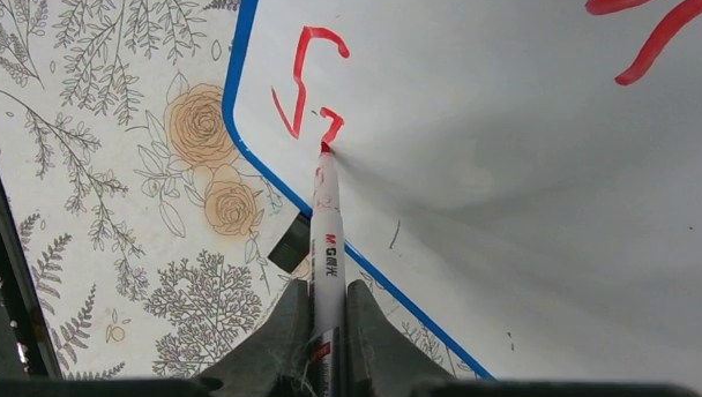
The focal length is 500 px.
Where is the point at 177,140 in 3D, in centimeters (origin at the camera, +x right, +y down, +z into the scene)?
(-8.5, -2.8, 24.3)

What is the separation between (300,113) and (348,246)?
6.1 centimetres

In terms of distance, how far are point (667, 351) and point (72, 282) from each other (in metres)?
0.259

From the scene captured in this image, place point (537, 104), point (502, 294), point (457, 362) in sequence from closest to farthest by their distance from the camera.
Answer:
point (537, 104) → point (502, 294) → point (457, 362)

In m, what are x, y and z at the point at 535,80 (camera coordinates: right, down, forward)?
(0.043, -0.028, 0.120)

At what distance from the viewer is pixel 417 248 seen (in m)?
0.184

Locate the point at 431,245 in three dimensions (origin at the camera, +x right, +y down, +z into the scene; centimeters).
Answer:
(2.8, 1.7, 17.9)

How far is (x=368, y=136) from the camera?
166 mm

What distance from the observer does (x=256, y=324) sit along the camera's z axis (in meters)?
0.244

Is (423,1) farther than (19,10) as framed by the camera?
No

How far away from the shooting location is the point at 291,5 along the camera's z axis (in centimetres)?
15.2

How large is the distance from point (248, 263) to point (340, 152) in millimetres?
92

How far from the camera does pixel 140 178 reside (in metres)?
0.245

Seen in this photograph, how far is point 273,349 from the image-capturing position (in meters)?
0.089

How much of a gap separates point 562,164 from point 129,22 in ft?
0.691

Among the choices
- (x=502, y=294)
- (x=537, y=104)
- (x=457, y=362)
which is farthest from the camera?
(x=457, y=362)

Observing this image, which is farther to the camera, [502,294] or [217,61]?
[217,61]

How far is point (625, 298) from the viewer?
0.461ft

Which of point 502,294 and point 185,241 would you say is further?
point 185,241

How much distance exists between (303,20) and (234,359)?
0.106m

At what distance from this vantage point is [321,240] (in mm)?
145

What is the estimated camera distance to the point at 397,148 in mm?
161
